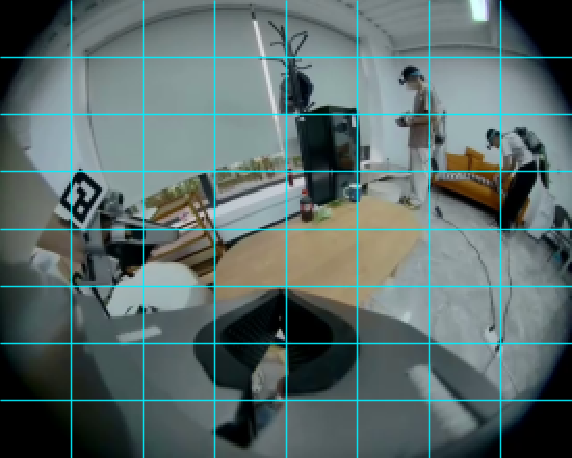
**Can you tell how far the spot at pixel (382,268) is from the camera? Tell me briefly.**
The spot at pixel (382,268) sits 36 cm from the camera.

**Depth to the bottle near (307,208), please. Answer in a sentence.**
Along the camera's viewing axis, the bottle near (307,208) is 60 cm out.

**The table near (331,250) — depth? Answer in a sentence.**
The estimated depth of the table near (331,250) from the camera is 47 cm.

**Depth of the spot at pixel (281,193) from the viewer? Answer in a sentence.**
Measured from the camera, the spot at pixel (281,193) is 126 cm away.

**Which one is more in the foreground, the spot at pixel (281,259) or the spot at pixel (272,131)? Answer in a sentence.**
Comparing the spot at pixel (281,259) with the spot at pixel (272,131), the nearer to the camera is the spot at pixel (281,259).

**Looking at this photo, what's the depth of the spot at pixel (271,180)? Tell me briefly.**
The depth of the spot at pixel (271,180) is 148 cm.

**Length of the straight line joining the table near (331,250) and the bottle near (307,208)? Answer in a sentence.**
distance from the table near (331,250) to the bottle near (307,208) is roughly 22 cm

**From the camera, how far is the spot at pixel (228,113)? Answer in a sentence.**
The spot at pixel (228,113) appears at a camera distance of 92 cm.

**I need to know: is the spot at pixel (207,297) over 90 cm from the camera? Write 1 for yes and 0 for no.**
0

